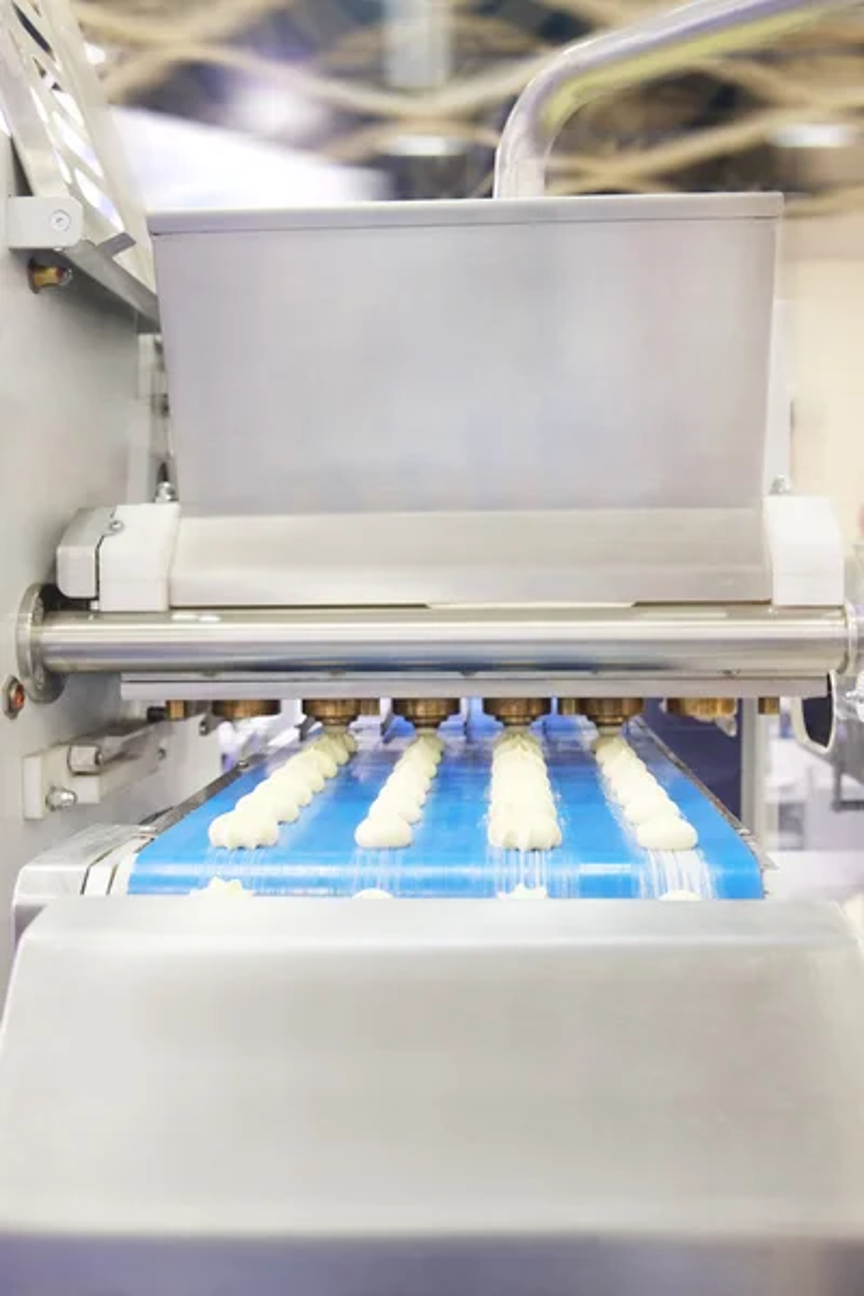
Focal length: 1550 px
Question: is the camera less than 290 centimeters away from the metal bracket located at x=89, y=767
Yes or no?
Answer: yes

